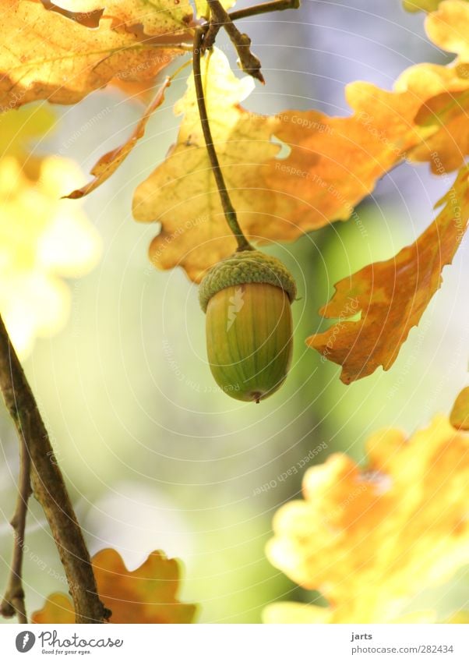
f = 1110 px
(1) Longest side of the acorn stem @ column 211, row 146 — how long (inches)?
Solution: 1.7 in.
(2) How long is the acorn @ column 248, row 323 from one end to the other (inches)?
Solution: 1.1 in.
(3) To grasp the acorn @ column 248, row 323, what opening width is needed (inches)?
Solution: 0.6 in.
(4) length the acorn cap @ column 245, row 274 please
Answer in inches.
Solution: 0.7 in.
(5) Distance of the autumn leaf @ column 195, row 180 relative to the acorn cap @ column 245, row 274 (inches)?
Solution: 1.3 in.
